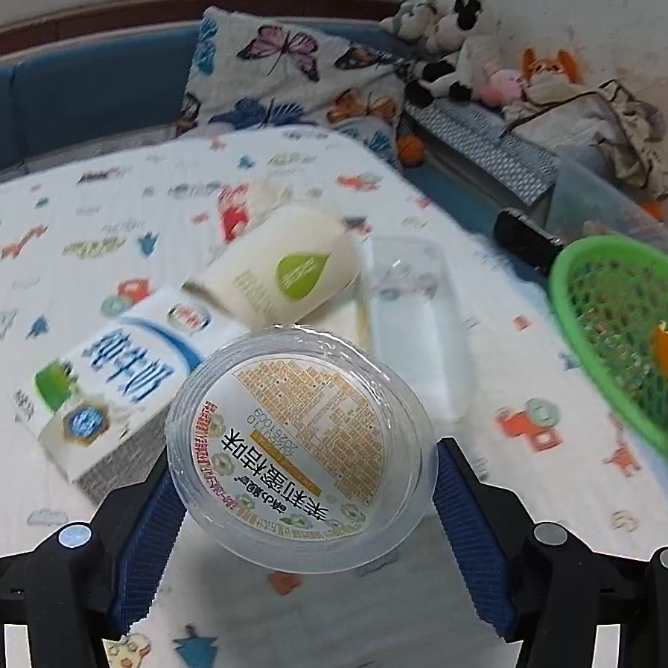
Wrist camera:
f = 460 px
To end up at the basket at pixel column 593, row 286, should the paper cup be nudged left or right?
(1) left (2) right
2

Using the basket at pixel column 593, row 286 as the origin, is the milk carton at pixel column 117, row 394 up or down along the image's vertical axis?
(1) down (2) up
1

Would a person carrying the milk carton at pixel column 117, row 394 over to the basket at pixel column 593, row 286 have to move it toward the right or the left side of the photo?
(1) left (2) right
2

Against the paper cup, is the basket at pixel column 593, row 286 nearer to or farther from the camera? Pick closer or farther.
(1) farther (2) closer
1

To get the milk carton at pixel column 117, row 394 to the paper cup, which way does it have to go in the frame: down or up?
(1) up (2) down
1

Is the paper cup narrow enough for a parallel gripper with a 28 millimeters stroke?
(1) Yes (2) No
2

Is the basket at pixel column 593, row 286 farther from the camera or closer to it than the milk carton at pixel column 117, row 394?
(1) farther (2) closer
1

